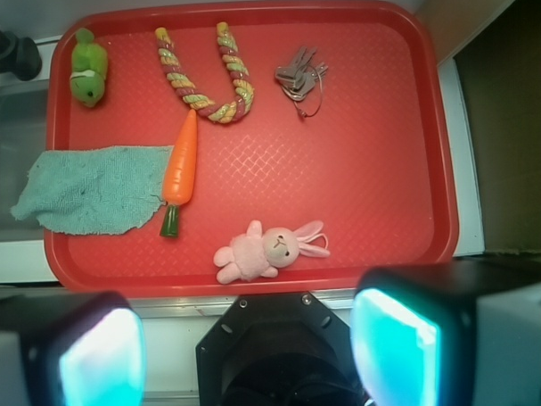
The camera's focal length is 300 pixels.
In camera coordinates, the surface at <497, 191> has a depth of 30.5 centimetres.
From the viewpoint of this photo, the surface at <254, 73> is 31.3 centimetres away.
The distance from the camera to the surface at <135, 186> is 29.0 centimetres.
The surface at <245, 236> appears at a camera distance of 28.4 centimetres.
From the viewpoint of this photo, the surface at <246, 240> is 28.0 centimetres away.
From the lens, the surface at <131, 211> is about 28.6 centimetres away.
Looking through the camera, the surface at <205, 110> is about 29.5 centimetres away.
